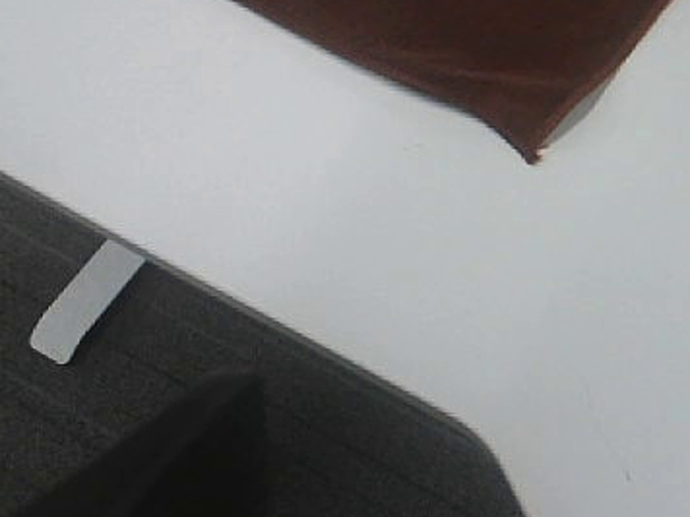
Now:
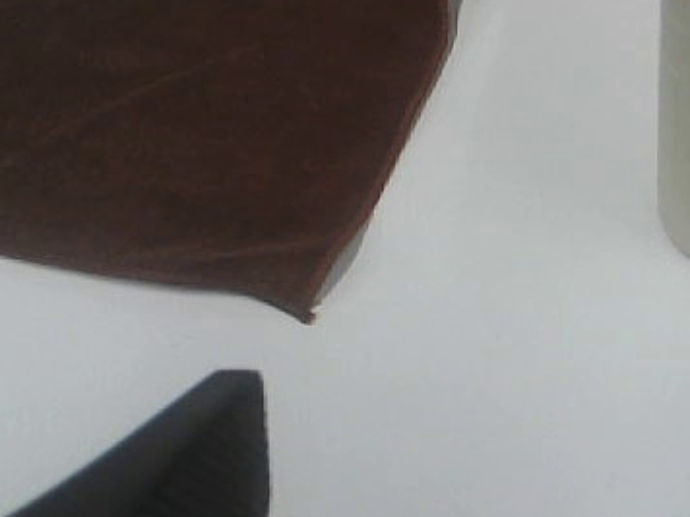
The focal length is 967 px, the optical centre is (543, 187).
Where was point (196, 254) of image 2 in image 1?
[442, 65]
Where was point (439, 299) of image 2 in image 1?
[667, 176]
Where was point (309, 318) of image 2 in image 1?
[533, 159]
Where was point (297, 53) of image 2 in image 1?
out of view
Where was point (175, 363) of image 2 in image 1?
[401, 167]
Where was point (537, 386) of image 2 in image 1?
out of view
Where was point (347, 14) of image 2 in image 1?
out of view
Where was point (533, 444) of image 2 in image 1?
out of view
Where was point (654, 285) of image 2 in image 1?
out of view
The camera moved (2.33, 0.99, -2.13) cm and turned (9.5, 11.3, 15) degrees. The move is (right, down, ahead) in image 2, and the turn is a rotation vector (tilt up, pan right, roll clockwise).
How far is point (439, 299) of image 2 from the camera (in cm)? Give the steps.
Match in image 1: (667, 176)
Lens distortion: small
Corrected for the turn = (667, 176) rotated by (-9.5, -11.3, -15) degrees = (492, 329)
Disparity in x = 492 − 439 = 53 px
Pixels from centre = 492 − 543 = -51 px
Depth = (focal length × move right − pixels from centre × move ahead) ÷ disparity = (967 × 2.33 − (-51) × (-2.13)) ÷ 53 = (2253.11 − 108.63) ÷ 53 = 2144.48 ÷ 53 = 40.5 cm
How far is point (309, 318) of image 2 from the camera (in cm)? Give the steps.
Match in image 1: (533, 159)
Lens distortion: small
Corrected for the turn = (533, 159) rotated by (-9.5, -11.3, -15) degrees = (354, 349)
Disparity in x = 354 − 309 = 45 px
Pixels from centre = 354 − 543 = -189 px
Depth = (focal length × move right − pixels from centre × move ahead) ÷ disparity = (967 × 2.33 − (-189) × (-2.13)) ÷ 45 = (2253.11 − 402.57) ÷ 45 = 1850.54 ÷ 45 = 41.1 cm
